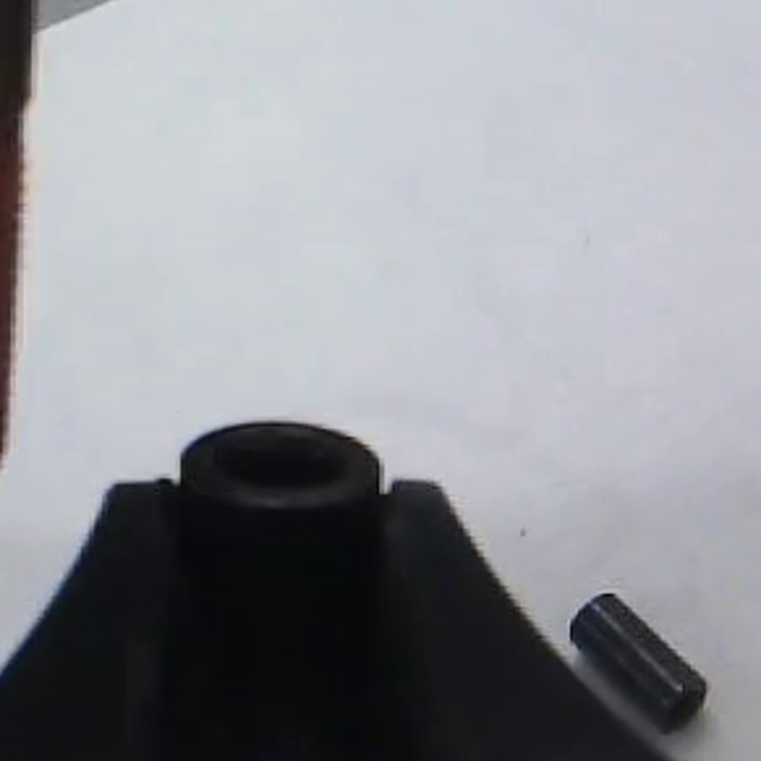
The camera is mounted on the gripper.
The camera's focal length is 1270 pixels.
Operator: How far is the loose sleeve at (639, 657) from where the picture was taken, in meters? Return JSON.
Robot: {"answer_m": 0.335}
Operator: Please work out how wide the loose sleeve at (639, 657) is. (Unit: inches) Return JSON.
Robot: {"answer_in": 0.7}
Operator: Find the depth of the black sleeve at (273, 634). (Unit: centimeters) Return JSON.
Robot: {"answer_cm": 10.4}
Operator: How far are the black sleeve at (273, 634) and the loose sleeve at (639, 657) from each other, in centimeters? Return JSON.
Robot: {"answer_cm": 26.2}
